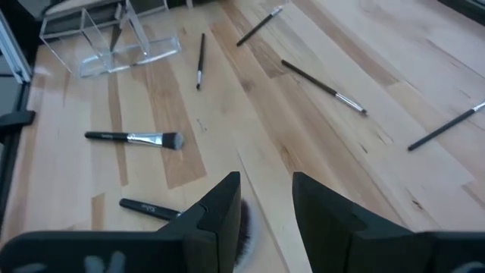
If a strip of tape covers one side edge of the picture far enough to hide the thin dark brush handle located at [470, 112] but not the makeup brush located at [169, 140], which edge is it on: right or left? right
From the camera's viewpoint, should the thin dark brush handle located at [470, 112] be moved left or right to close the sideways gap to the makeup brush located at [169, 140]? left
